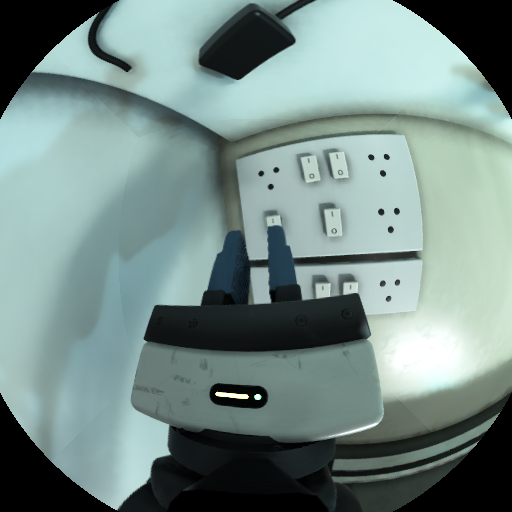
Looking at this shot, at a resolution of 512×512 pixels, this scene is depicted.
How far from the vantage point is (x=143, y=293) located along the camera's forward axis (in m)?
0.139

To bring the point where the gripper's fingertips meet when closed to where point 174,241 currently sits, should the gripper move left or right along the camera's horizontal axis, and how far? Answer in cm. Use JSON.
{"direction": "left", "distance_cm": 9.2}

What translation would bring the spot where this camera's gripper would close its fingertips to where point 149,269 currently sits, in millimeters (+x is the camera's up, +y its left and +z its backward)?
(-19, 105, -17)

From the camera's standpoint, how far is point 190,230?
0.202 metres

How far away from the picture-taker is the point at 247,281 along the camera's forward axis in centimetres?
12.2

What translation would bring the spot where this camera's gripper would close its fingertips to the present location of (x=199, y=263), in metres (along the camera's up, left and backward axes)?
(-0.016, 0.074, -0.083)

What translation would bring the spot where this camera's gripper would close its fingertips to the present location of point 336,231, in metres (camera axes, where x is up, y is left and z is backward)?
(0.023, -0.094, -0.060)

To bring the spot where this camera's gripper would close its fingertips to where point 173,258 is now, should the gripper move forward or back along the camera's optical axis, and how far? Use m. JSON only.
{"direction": "forward", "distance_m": 0.046}

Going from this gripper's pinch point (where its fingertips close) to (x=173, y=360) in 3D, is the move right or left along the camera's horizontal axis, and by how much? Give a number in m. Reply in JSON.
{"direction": "left", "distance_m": 0.033}

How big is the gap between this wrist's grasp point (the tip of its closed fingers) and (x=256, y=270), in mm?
125

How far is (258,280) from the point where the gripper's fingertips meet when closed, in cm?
13.1

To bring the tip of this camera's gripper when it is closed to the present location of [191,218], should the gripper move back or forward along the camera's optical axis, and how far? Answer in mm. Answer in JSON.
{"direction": "forward", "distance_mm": 73}

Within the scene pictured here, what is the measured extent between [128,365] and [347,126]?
0.373m

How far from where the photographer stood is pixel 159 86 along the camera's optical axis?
8.8 cm

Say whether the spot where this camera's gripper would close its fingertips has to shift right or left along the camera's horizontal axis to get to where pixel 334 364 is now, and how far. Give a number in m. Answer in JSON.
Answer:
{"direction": "right", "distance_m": 0.023}

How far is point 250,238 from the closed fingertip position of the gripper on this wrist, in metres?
0.119

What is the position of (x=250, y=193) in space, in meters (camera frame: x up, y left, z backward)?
(0.088, 0.008, -0.236)

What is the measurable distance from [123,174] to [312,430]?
207 millimetres

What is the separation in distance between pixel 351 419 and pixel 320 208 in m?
0.208

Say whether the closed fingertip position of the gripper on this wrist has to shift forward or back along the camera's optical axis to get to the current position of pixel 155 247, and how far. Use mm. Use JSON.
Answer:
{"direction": "forward", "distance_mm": 25}
